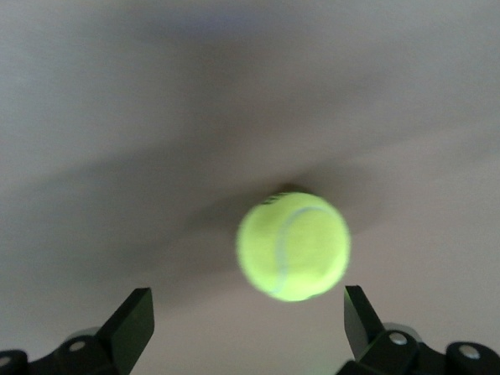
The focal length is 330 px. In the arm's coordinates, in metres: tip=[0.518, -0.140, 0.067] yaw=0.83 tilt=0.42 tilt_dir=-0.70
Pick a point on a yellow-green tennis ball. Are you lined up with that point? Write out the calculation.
Yellow-green tennis ball: pixel (294, 236)
Spot straight below the gripper: (250, 247)
Offset right in the image ≈ 0.026 m
Offset up in the image ≈ 0.010 m
Image right, in the arm's axes = (cos(yaw), sin(yaw)) = (cos(0.83), sin(0.83)) = (0.675, 0.738)
Image up, in the arm's axes = (-sin(yaw), cos(yaw)) = (-0.738, 0.675)
Move = offset right × image right + offset up × image up = 0.026 × (0.675, 0.738) + 0.010 × (-0.738, 0.675) = (0.010, 0.026) m
Target = tip + move = (0.518, -0.140) + (0.010, 0.026) = (0.528, -0.114) m
Distance to move = √(0.010² + 0.026²) = 0.028 m
Lined up (within 0.02 m)? 0.028 ≥ 0.02, so no
